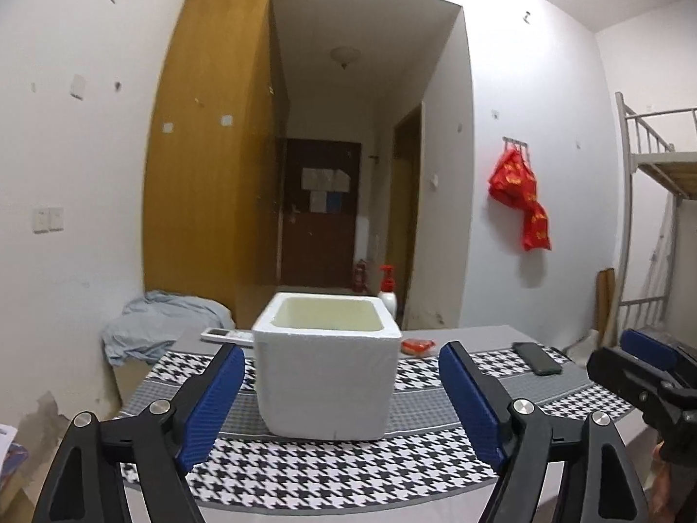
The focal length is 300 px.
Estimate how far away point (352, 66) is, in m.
2.593
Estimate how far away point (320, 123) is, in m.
3.878
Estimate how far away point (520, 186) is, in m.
1.398
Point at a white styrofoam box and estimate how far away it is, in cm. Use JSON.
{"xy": [326, 352], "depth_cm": 33.4}
